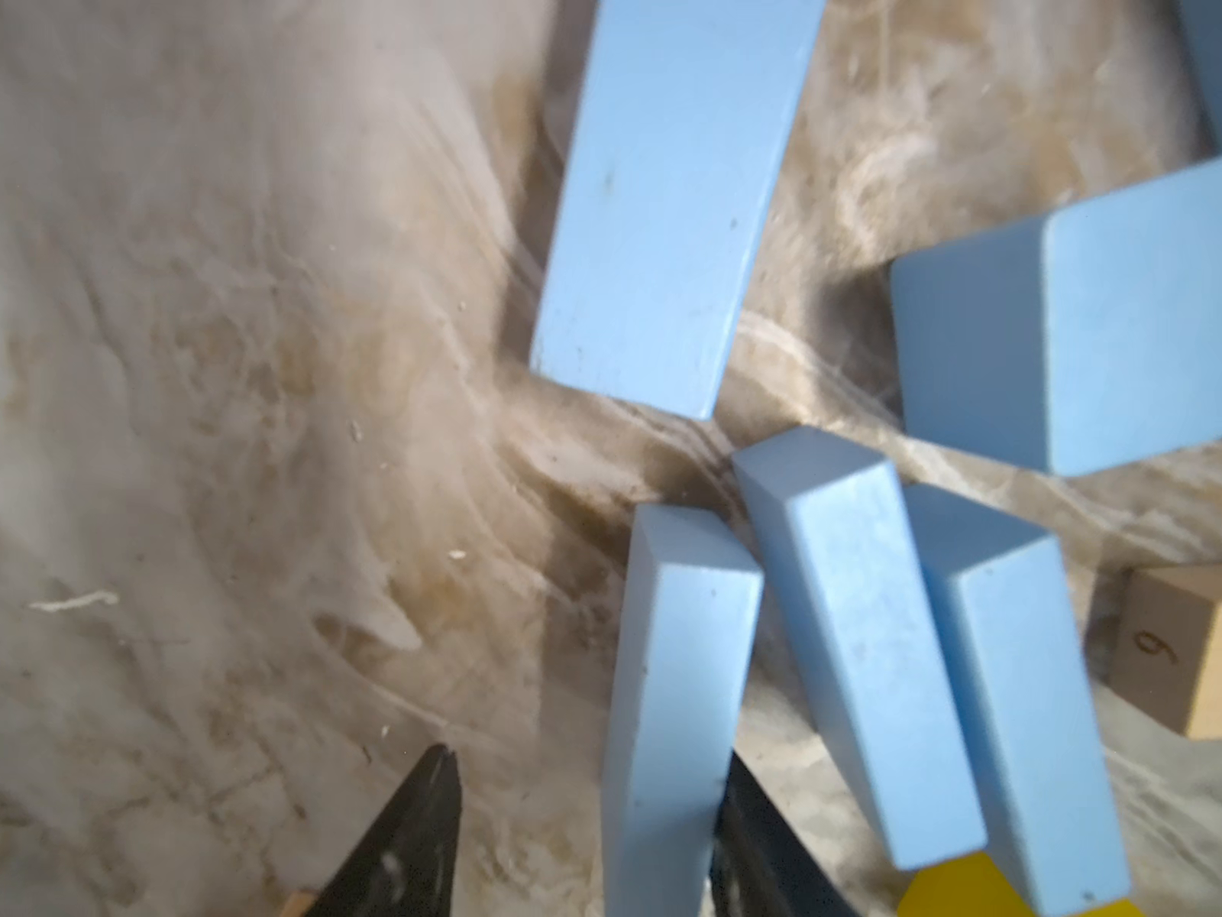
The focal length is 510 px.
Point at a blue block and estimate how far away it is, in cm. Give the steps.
Pixel: (694, 71)
Endpoints: (568, 160), (766, 211)
Span in the image = sqrt((766 - 568)^2 + (211 - 160)^2) = 204 px
Physical span: about 2.7 cm
Depth = focal length * physical span / span in the image = 510 * 2.7 / 204 = 6.8 cm
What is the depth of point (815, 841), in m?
0.110
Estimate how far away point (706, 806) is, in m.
0.077
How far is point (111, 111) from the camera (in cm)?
8.1
